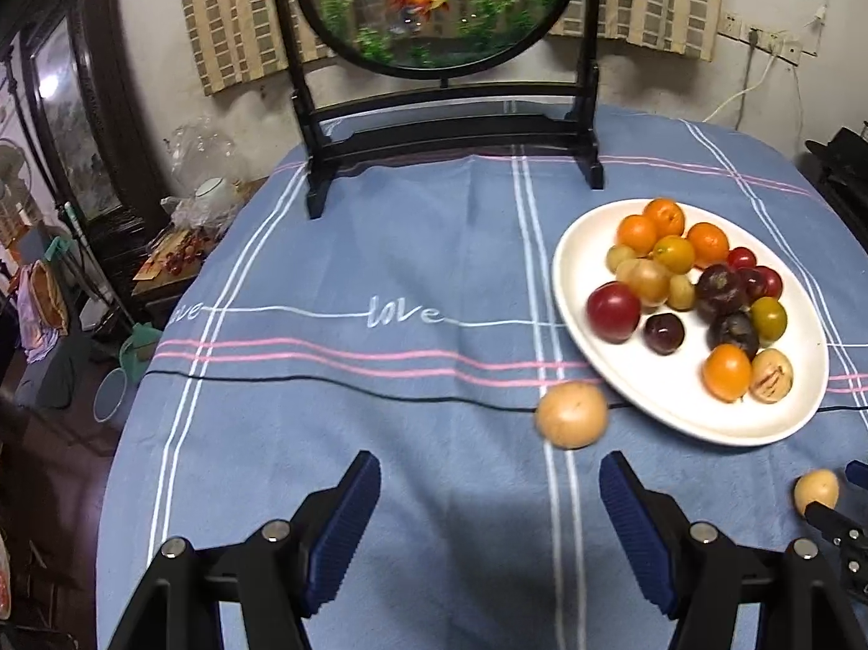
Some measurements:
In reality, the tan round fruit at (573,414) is 1.8 inches wide.
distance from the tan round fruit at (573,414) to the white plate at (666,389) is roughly 3.1 inches
